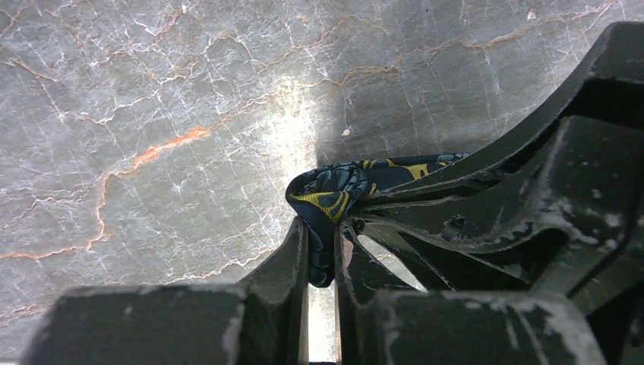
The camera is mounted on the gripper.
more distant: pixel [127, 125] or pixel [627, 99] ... pixel [127, 125]
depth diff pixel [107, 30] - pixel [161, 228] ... -33 mm
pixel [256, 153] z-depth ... 190 mm
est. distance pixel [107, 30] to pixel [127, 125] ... 52 mm
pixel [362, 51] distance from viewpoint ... 169 mm
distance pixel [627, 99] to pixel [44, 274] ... 315 mm
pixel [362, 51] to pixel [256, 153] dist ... 81 mm
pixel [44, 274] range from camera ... 228 mm
